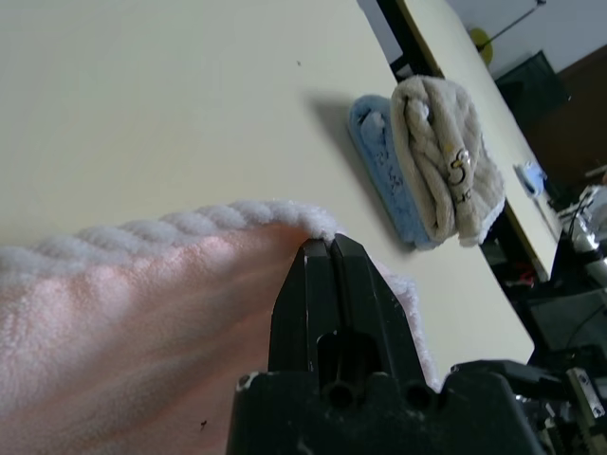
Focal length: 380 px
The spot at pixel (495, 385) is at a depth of 6.4 cm.
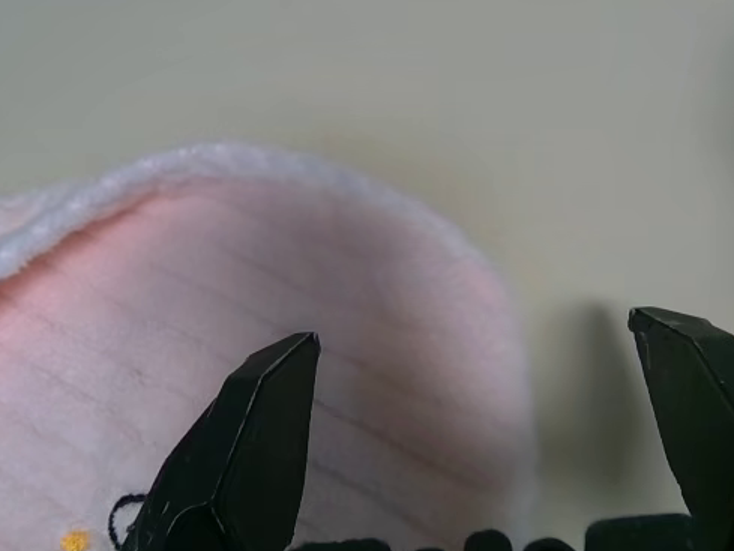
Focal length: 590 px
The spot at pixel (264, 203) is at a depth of 16.0 cm.
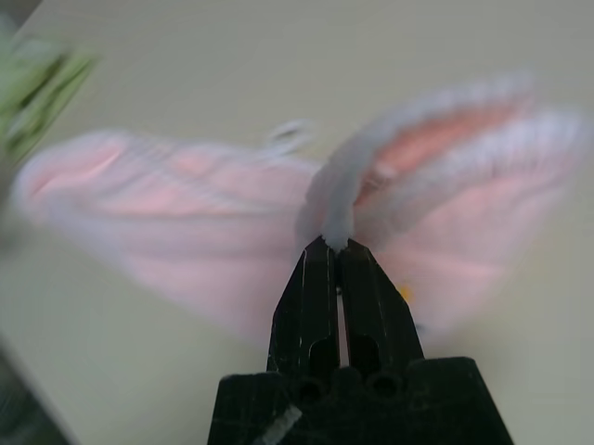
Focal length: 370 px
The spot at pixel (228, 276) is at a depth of 21.6 cm.
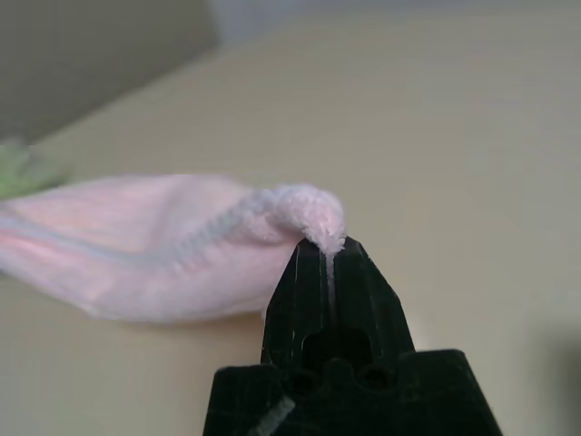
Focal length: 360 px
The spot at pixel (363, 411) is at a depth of 6.0 cm.
